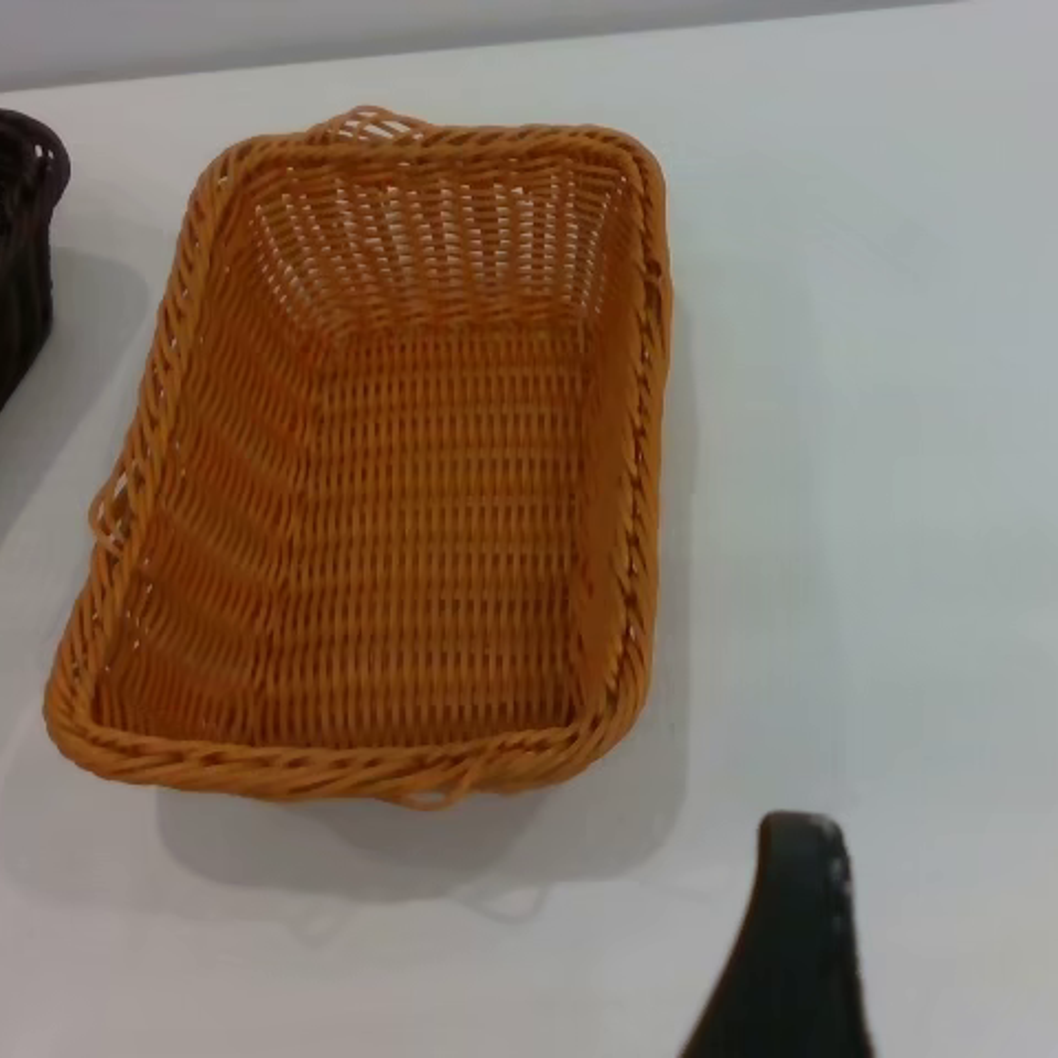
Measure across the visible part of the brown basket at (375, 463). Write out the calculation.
True size ≈ 19.6 cm
Edges: (128, 438), (657, 482)
Apparent size = √((657 − 128)² + (482 − 438)²) = 531 px
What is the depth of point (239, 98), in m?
0.714
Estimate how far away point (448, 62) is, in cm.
71.7
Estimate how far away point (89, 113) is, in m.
0.713
